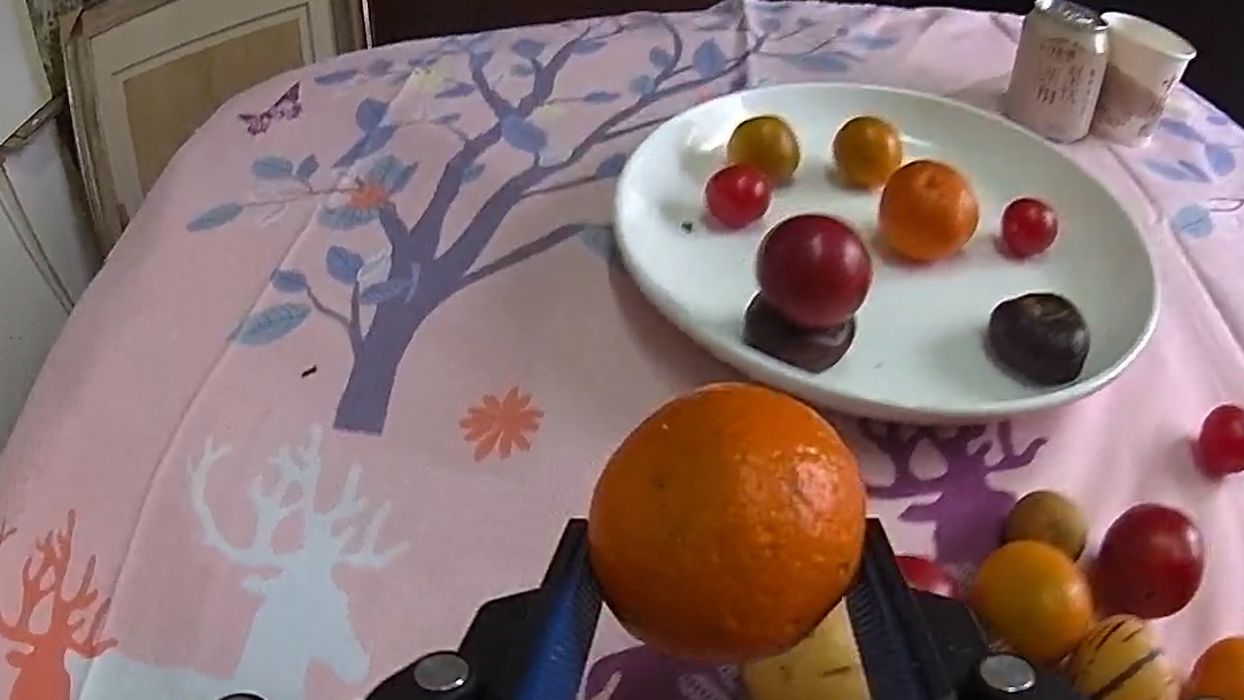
> If a text caption were centered exactly between the orange fruit at pixel 728,513 and the white paper cup, on which side of the caption would the orange fruit at pixel 728,513 be: right or left?
left
> Of the right or left border of the picture, which does the white paper cup sit away from?
left
> Which would a tape measure from the camera show a smaller reading for, the white paper cup or the orange fruit at pixel 728,513?
the orange fruit
> To make 'the orange fruit at pixel 728,513 is ___ the camera than the white paper cup' false, which would you put in the blank, closer to or farther from?
farther from
